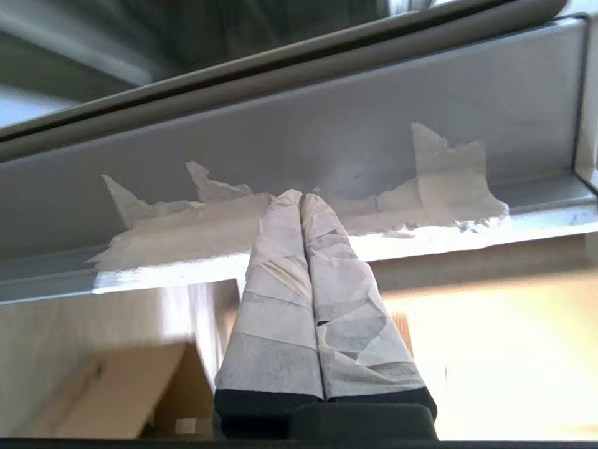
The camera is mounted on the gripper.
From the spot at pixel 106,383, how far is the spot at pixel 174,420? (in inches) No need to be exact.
~12 in.
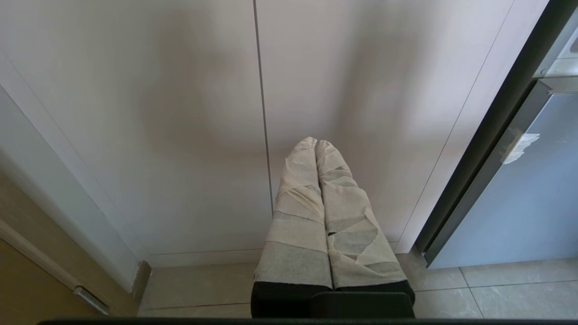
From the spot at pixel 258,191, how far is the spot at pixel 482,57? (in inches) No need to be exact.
~24 in.
